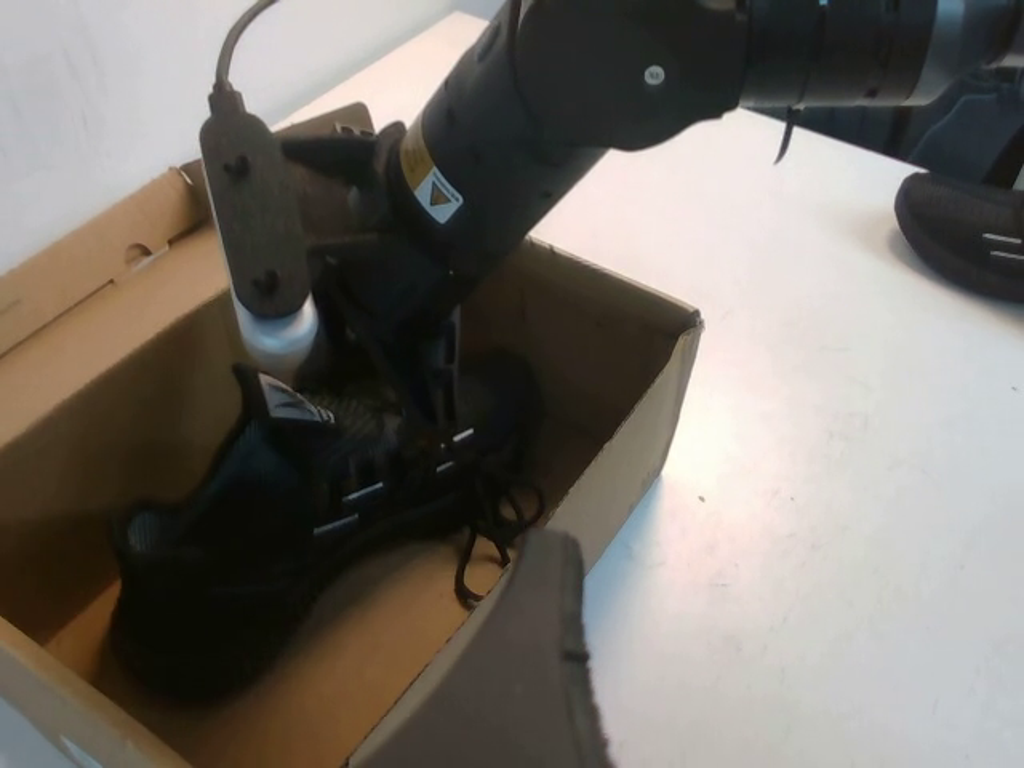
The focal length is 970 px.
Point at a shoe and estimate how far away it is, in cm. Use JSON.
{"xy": [314, 484], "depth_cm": 45.7}
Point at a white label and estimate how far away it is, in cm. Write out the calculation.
Position in the image: (439, 199)
Endpoints: (424, 181), (454, 212)
Size in the image = √((454 - 424)² + (212 - 181)²) = 43 px
Actual size ≈ 1.5 cm
Depth = focal length · actual size / size in the image = 970 · 1.5 / 43 = 33.8 cm
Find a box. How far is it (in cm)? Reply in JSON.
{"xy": [87, 380], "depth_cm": 45.3}
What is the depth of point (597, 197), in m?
0.764
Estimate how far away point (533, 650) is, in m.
0.084
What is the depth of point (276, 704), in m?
0.470
